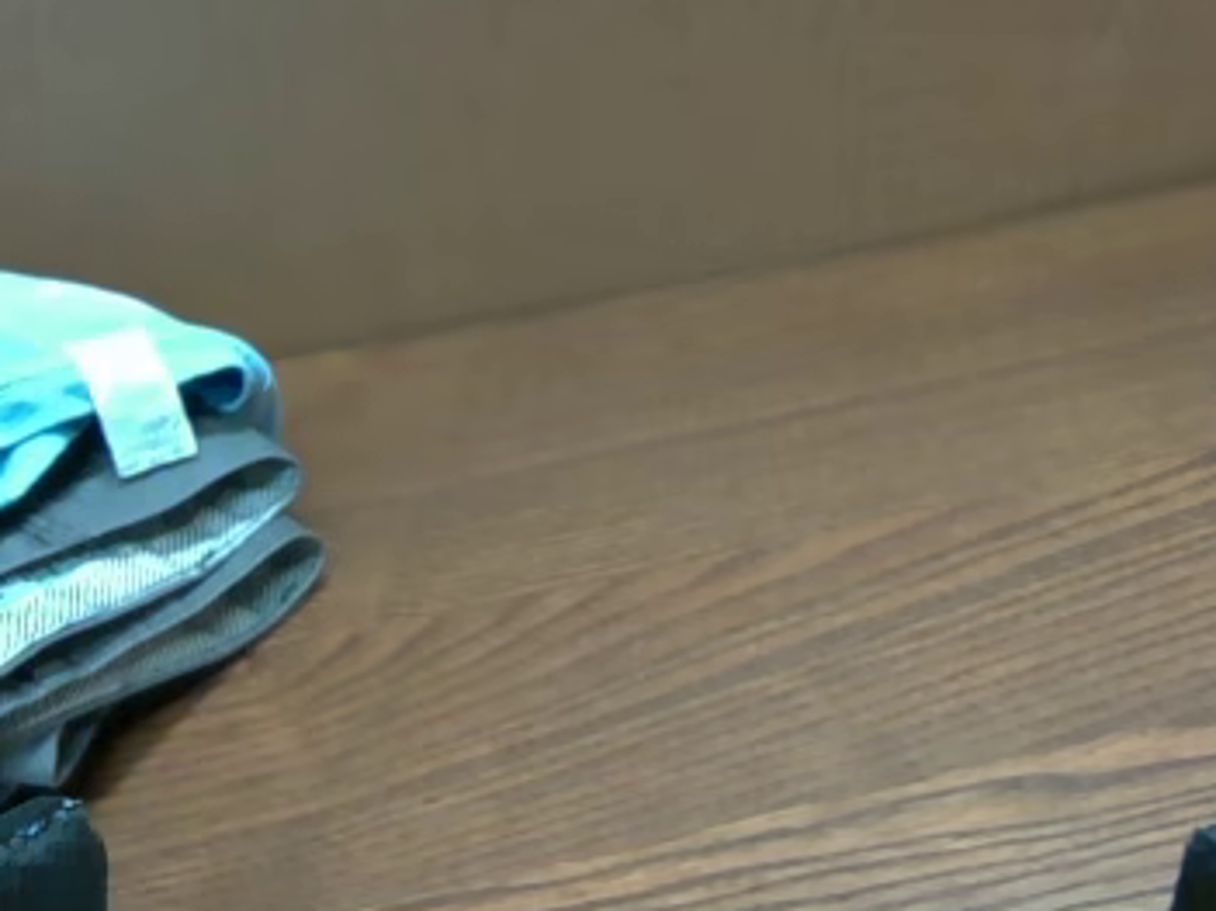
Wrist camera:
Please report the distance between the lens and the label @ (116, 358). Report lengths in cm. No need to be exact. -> 37cm.
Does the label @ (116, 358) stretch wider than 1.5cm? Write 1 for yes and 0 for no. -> 1
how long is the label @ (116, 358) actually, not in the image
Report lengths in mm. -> Maybe 47mm.
